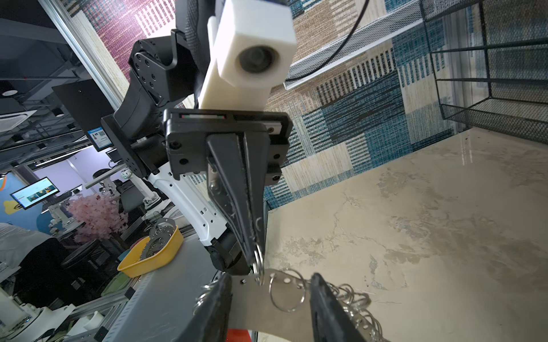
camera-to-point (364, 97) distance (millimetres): 638
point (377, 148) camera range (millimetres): 702
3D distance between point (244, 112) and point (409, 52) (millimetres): 679
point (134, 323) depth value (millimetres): 561
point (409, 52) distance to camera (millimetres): 585
